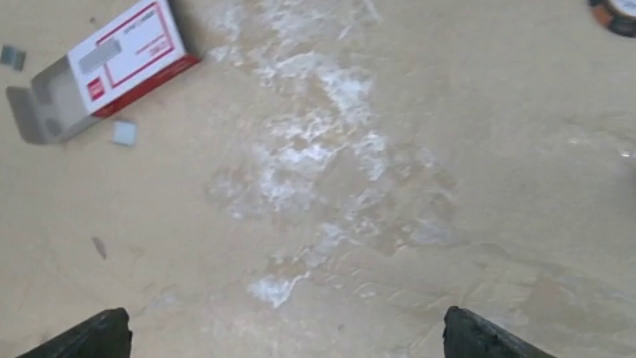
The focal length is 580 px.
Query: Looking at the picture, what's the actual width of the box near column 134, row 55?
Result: 4.0cm
